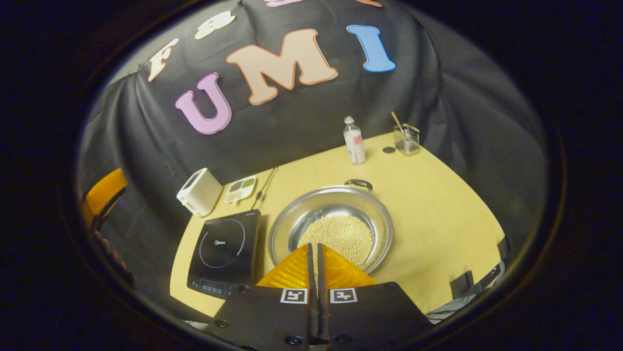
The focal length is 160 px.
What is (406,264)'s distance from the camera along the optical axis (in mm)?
235

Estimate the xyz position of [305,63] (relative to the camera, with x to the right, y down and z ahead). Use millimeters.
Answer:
(-24, -484, 422)

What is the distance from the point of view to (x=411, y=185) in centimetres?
40.1

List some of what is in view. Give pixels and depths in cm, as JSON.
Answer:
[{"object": "pot", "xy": [330, 229], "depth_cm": 36.9}]

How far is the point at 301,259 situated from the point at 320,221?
29.3 centimetres

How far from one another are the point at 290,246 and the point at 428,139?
3.002 ft

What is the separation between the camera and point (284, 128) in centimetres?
60.2

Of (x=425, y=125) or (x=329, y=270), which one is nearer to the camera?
(x=329, y=270)

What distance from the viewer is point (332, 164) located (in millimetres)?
606

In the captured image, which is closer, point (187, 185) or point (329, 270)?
point (329, 270)

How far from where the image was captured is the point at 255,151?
652 mm

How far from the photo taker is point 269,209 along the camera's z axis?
0.508 metres

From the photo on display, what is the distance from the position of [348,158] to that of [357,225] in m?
0.335

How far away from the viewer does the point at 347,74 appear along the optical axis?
0.466 m

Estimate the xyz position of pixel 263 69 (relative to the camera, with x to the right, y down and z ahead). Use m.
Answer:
(-0.183, -0.459, 0.418)

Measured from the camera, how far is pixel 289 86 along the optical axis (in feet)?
1.585

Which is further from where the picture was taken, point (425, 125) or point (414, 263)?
point (425, 125)

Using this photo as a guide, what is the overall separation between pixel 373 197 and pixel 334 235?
0.460ft
